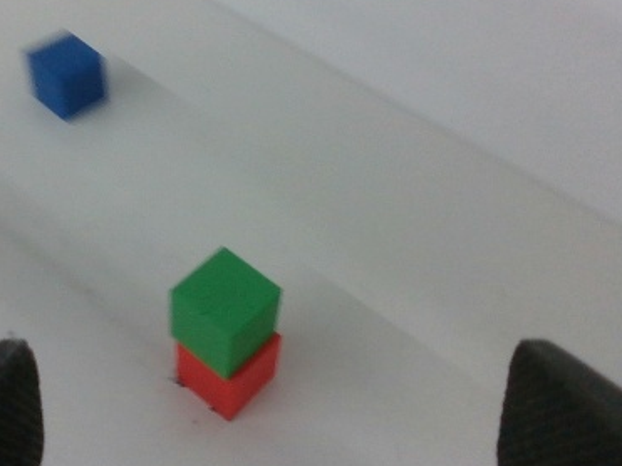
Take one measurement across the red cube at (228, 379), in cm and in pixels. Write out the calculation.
True size ≈ 6.2 cm
Opposite edges: (184, 384), (274, 374)
Size in the image = √((274 − 184)² + (384 − 374)²) = 91 px
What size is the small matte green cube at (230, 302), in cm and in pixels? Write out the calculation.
True size ≈ 7.0 cm
Opposite edges: (186, 348), (260, 273)
Size in the image = √((260 − 186)² + (348 − 273)²) = 105 px
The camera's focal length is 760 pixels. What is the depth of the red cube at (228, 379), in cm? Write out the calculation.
Distance from the camera = focal length × true size ÷ size in the image = 760 × 6.2 ÷ 91 = 51.8 cm
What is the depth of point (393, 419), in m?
0.527
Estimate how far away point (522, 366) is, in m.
0.111
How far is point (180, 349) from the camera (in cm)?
50.1
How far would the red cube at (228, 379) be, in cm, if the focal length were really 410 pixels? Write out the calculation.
Distance from the camera = focal length × true size ÷ size in the image = 410 × 6.2 ÷ 91 = 27.9 cm
